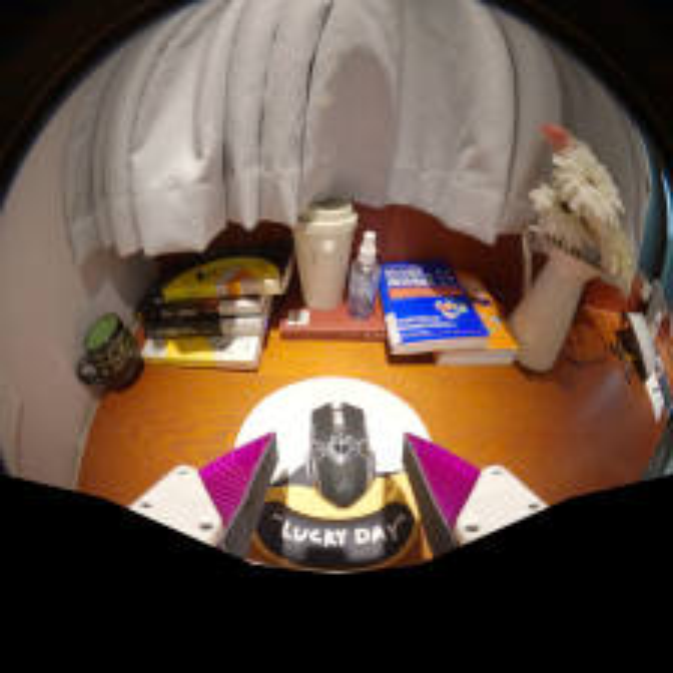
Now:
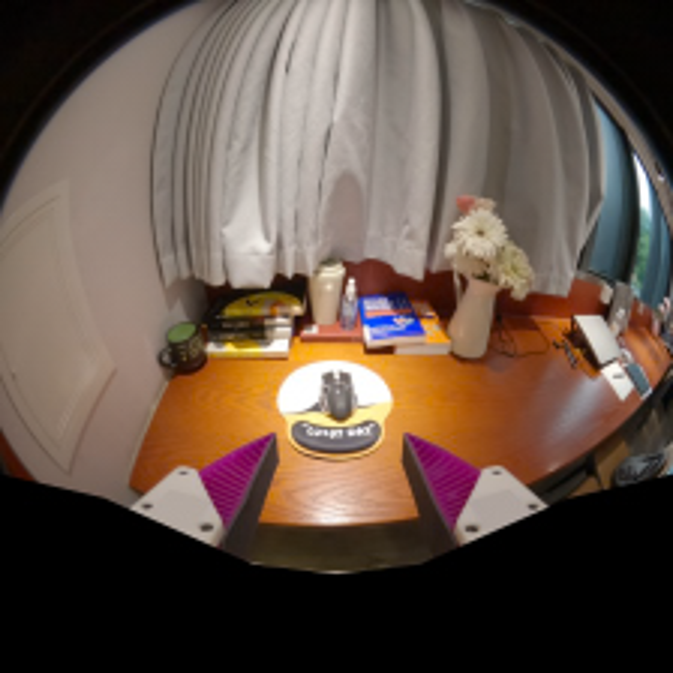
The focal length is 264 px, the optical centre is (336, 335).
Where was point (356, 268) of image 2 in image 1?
[374, 218]
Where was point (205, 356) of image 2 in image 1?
[141, 362]
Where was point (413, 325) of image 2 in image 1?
[467, 317]
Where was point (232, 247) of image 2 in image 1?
[142, 183]
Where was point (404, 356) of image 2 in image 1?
[449, 367]
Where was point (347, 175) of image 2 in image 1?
[363, 53]
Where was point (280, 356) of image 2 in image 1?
[245, 366]
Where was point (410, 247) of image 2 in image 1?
[476, 185]
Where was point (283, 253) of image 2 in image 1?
[236, 183]
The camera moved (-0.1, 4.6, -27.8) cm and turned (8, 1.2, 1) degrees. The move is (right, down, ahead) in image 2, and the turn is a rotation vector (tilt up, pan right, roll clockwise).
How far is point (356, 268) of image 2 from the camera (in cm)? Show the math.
In image 1: (374, 218)
Lens distortion: too large to triangulate
Estimated depth ≈ 74.0 cm
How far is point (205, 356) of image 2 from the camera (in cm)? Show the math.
In image 1: (141, 362)
Lens distortion: too large to triangulate
Estimated depth ≈ 59.4 cm
